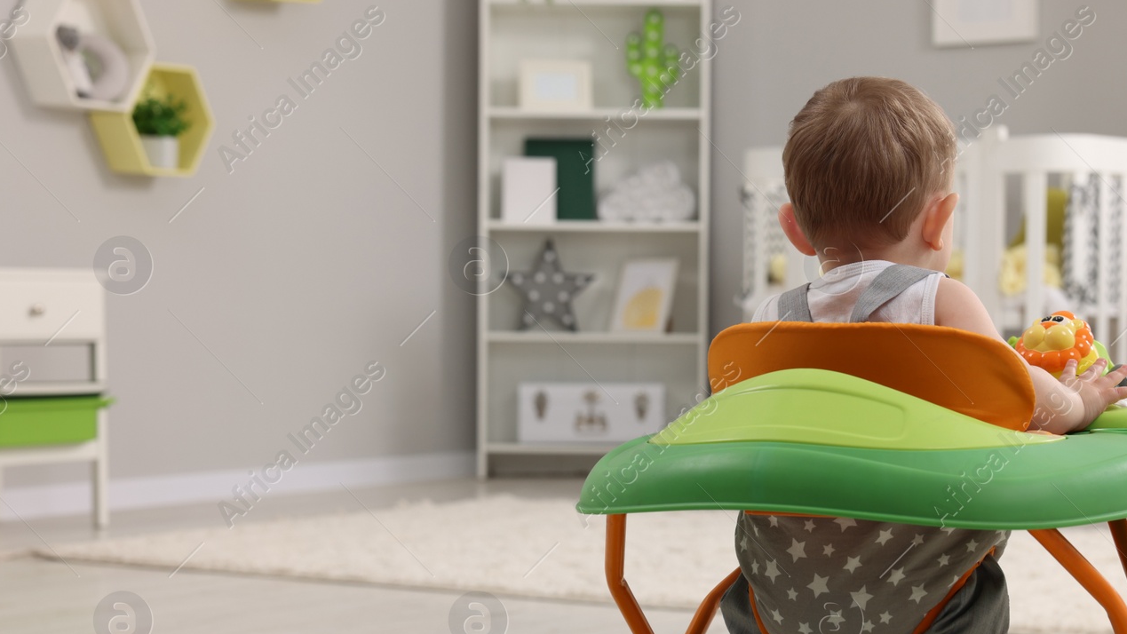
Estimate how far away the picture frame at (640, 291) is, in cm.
491.8
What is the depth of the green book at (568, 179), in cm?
489.1
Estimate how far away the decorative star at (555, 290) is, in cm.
491.0
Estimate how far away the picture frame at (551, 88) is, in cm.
482.8
